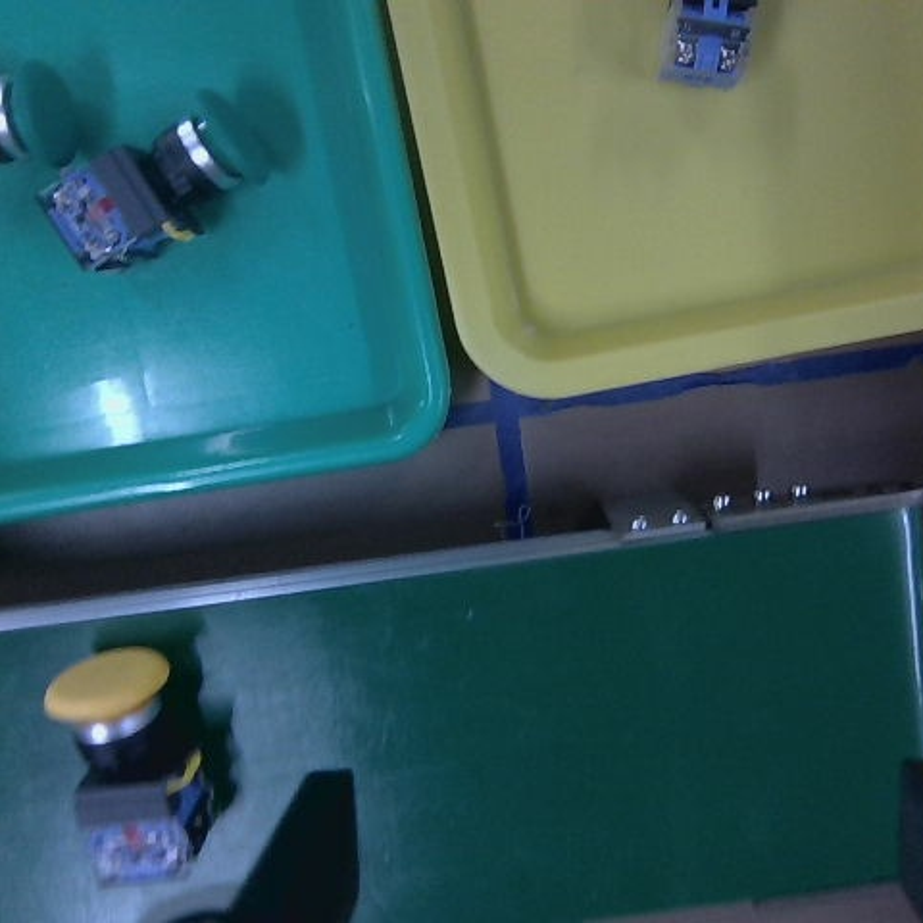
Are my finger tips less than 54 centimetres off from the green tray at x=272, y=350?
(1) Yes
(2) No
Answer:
1
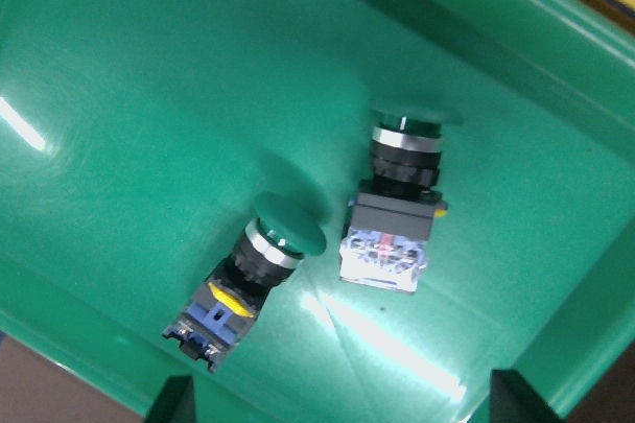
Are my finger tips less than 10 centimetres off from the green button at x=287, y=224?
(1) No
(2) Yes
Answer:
2
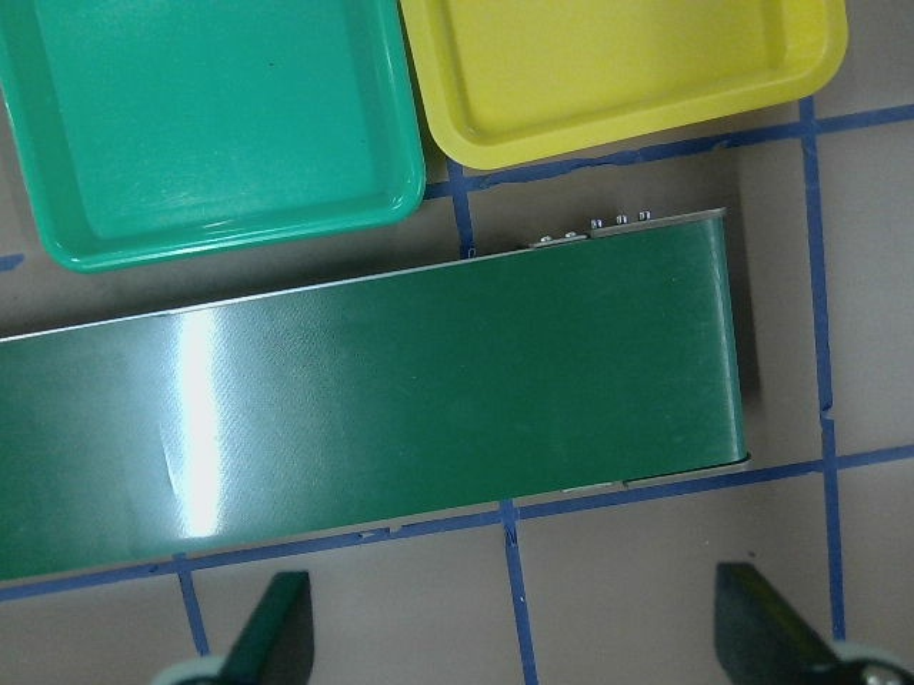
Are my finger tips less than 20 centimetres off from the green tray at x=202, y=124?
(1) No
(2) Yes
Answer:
1
